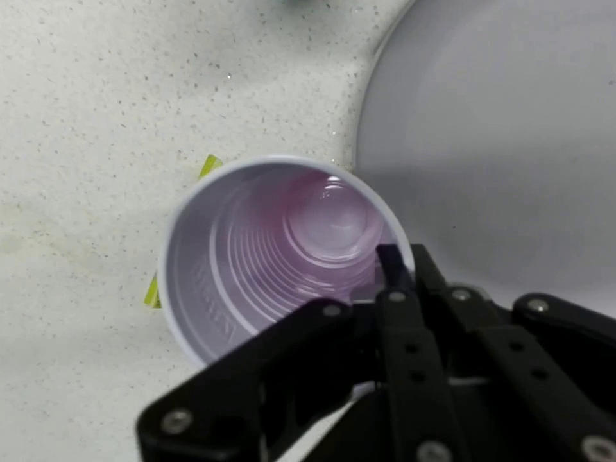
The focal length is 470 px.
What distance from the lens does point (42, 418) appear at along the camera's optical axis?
449 millimetres

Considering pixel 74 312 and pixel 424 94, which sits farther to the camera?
pixel 74 312

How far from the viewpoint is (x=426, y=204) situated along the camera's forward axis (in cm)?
31.3

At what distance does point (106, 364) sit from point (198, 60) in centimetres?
27.3

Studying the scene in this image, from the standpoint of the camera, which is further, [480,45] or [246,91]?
[246,91]

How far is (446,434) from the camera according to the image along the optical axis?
0.072 m

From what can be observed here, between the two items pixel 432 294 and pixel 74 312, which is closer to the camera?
pixel 432 294

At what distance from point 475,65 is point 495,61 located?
1.2cm

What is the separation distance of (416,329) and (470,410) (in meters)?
0.021

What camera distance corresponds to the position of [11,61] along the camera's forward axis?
324 millimetres

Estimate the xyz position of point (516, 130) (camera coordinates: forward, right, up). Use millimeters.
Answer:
(288, 130, 62)

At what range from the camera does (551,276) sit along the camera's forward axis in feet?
1.047

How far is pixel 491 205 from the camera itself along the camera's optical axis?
30.7 centimetres

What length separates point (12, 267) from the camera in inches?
15.32

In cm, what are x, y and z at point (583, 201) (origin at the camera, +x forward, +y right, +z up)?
(29.7, 17.7, 1.9)

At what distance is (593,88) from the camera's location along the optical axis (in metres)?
0.272

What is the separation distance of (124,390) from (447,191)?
1.067 ft

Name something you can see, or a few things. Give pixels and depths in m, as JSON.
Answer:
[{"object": "flat grey plate", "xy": [544, 141], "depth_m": 0.287}]
